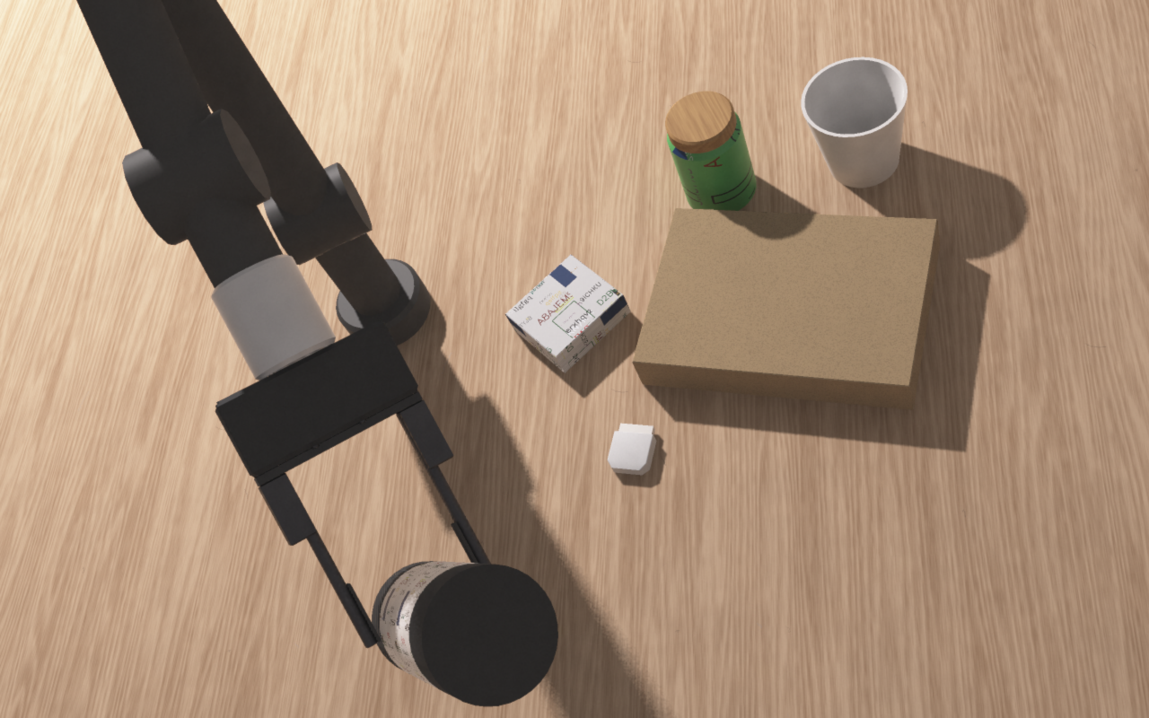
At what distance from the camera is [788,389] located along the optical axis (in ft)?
3.529

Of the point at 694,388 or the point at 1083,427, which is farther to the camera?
the point at 694,388

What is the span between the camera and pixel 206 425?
49.17 inches

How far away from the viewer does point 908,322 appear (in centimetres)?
105.0

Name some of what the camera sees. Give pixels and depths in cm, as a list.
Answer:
- jar (710, 152): 113.1 cm
- bottle (468, 629): 71.6 cm

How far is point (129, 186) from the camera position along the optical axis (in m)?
0.826

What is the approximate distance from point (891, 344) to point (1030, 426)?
122 mm

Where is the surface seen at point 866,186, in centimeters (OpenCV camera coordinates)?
(25.9, -15.3, 117.5)

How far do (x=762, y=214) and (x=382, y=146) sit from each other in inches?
17.33

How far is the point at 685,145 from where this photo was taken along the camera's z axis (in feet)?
3.697

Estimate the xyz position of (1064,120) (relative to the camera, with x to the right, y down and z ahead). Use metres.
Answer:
(0.426, -0.208, 1.155)

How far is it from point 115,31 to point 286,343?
0.220 m

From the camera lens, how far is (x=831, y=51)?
127.2 centimetres

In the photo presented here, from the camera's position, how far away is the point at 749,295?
43.53 inches

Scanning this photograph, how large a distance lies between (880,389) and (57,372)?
2.694ft

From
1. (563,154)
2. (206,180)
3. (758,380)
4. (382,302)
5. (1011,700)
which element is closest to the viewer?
(206,180)

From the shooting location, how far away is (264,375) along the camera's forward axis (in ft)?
2.752

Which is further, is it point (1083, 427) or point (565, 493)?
point (565, 493)
